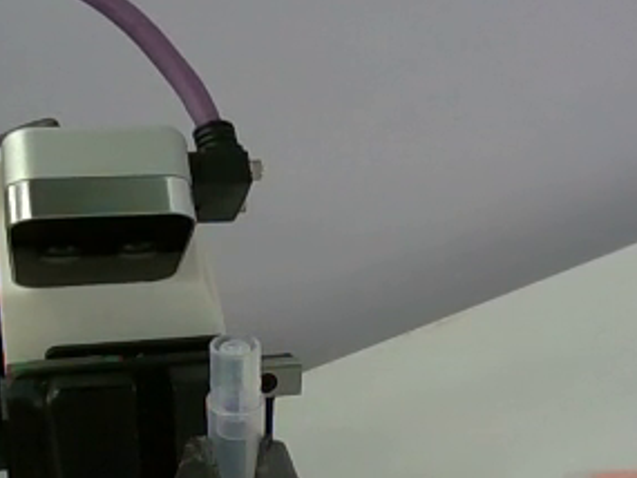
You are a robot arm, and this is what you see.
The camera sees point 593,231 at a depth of 0.799 meters.
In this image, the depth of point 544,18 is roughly 0.715 meters.
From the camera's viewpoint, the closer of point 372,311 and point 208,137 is point 208,137.
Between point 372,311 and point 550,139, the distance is 0.209 meters.
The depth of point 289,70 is 0.695 meters.
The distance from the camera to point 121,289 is 0.221 meters.
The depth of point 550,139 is 0.758 meters.
